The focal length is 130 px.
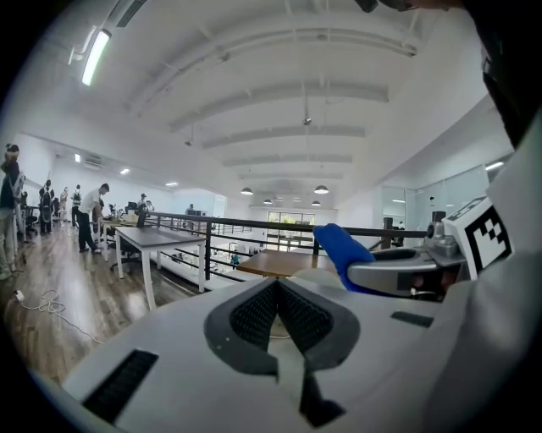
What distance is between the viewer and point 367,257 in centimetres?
13.2

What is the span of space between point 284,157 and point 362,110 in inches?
115.44

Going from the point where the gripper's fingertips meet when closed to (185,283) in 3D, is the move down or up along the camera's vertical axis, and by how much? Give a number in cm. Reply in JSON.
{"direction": "down", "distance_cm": 92.2}

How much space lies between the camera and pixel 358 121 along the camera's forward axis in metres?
2.416

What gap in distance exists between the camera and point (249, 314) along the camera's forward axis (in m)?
0.067

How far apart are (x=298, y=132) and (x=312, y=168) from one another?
1976 mm

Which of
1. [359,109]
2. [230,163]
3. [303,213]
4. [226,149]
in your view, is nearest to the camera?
[359,109]

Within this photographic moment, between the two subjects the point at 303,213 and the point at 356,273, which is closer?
the point at 356,273

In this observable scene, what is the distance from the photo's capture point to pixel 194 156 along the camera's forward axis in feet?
12.796

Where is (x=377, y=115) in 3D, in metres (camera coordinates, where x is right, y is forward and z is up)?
(2.399, 2.025, 2.361)

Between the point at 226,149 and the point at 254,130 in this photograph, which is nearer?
the point at 254,130

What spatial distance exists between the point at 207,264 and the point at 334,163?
4.981m

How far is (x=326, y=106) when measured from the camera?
2.217 meters

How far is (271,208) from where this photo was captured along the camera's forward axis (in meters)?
6.837

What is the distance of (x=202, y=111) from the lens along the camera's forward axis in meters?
2.364

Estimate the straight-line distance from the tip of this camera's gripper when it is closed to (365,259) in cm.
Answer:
10.4

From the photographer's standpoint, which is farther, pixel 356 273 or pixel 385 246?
pixel 385 246

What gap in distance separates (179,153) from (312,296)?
5.062 m

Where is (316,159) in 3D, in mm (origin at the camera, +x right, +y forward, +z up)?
(1528, 4317, 2079)

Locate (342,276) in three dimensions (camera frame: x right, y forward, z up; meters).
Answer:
(0.084, 0.139, -0.074)

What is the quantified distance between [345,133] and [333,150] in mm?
893

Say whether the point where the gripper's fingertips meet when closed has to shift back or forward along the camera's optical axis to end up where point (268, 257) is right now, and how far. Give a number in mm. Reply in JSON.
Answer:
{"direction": "forward", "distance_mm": 915}

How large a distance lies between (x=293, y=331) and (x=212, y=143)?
4935 millimetres

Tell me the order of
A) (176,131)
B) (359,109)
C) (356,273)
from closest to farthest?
(356,273)
(359,109)
(176,131)

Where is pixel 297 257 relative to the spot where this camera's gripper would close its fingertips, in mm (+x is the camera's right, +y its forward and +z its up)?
(197, 972, -308)

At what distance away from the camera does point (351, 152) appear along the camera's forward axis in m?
3.697

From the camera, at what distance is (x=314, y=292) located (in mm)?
77
